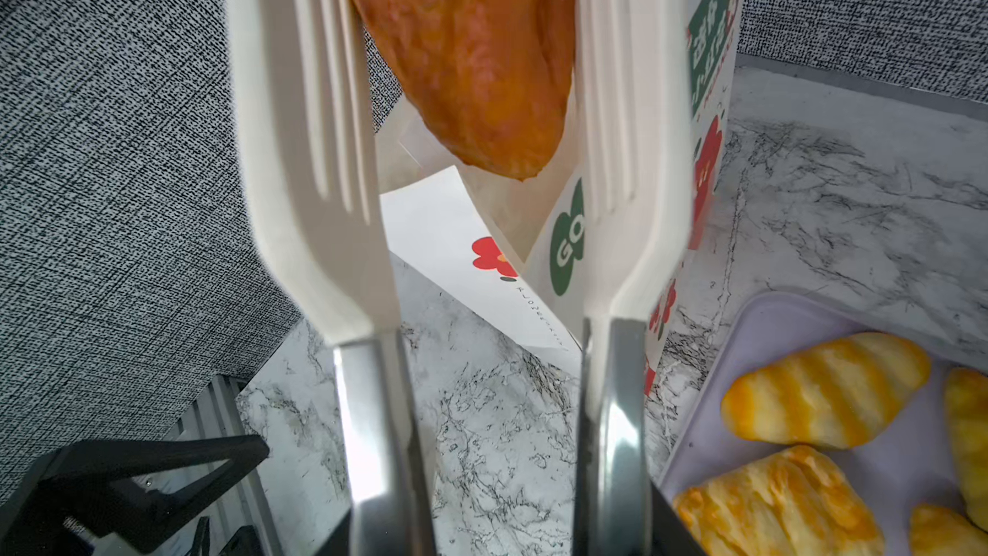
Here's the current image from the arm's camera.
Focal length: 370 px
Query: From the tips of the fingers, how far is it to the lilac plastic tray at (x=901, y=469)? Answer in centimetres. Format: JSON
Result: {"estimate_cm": 30.6}
